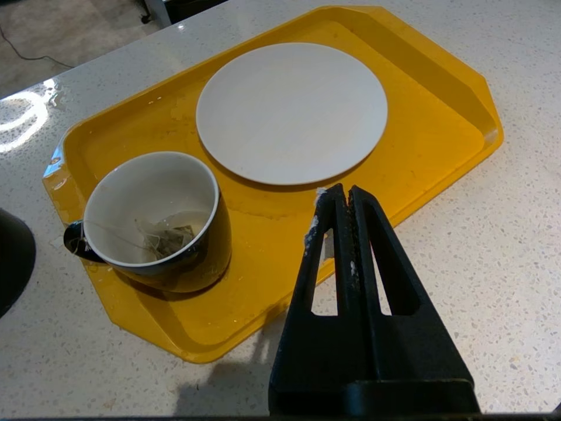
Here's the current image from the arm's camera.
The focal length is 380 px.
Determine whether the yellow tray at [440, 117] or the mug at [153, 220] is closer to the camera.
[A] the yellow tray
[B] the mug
B
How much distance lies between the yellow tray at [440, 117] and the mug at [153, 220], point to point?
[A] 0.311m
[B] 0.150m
A
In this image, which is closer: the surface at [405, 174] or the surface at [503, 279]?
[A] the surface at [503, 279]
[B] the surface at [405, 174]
A
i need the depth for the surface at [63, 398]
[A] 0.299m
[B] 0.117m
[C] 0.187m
A
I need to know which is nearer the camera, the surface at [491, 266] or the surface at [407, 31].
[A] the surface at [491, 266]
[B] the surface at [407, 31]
A
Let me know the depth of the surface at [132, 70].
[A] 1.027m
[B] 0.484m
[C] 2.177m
B
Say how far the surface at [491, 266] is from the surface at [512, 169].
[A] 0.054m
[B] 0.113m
B
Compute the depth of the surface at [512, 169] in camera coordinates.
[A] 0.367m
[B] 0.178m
A
